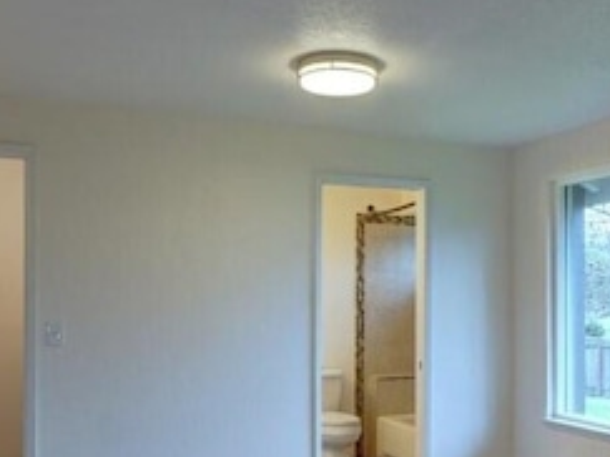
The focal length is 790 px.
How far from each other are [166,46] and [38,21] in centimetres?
49

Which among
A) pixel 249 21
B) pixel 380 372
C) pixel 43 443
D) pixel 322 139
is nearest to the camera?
pixel 249 21

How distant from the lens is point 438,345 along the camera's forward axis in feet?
16.2

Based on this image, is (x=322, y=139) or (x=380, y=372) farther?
(x=380, y=372)

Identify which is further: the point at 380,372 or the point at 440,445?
the point at 380,372

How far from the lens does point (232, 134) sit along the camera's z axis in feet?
14.8

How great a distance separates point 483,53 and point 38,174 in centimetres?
225

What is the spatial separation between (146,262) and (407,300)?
2910mm

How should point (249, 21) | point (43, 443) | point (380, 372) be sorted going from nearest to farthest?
point (249, 21) < point (43, 443) < point (380, 372)

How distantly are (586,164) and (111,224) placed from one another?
2.70 meters

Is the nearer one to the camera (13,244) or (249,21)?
(249,21)

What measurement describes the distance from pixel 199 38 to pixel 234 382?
199 centimetres

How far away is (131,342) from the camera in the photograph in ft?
13.7

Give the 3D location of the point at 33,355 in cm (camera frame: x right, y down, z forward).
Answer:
(-135, 65, 396)

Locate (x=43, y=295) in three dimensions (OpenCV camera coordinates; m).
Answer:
(-1.31, 0.35, 4.01)

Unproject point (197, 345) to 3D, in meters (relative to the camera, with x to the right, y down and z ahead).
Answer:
(-0.59, 0.65, 4.30)

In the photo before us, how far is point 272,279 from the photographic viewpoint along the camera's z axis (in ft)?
14.8

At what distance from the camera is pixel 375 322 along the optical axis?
252 inches

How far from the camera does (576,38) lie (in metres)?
3.14

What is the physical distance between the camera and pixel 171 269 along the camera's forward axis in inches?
169

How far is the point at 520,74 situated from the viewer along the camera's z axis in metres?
3.59

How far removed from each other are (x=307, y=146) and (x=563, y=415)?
7.39ft

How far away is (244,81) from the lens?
12.4ft
